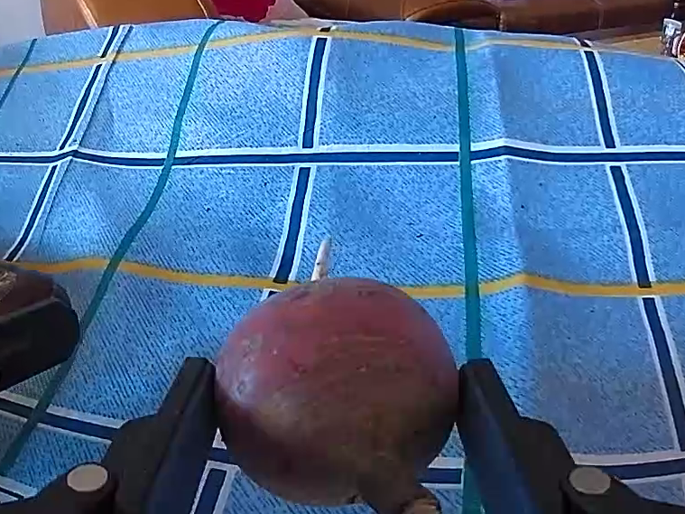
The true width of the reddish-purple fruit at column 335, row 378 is 0.047 m.
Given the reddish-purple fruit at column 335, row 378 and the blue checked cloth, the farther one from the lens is the blue checked cloth.
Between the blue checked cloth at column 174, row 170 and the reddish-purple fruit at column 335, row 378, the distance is 0.215 m.
